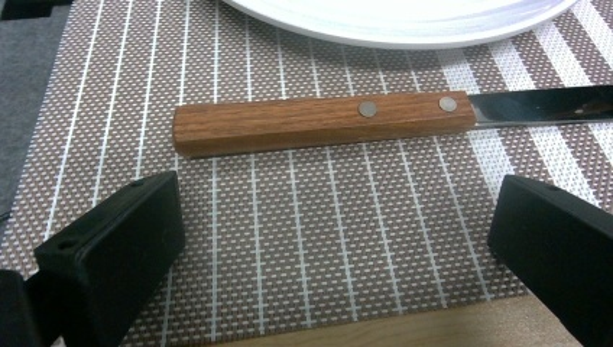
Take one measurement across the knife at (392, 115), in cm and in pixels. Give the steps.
Physical size ~ 1.4 cm
Opposite edges: (391, 94), (393, 137)
Size in the image = sqrt((393 - 391)**2 + (137 - 94)**2) = 43 px
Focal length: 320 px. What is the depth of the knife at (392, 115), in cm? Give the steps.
Depth = focal length * physical size / size in the image = 320 * 1.4 / 43 = 10.4 cm
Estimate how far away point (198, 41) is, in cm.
12.9
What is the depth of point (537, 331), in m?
0.083
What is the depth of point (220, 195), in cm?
10.0
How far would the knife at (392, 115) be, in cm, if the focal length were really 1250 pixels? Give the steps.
Depth = focal length * physical size / size in the image = 1250 * 1.4 / 43 = 40.7 cm
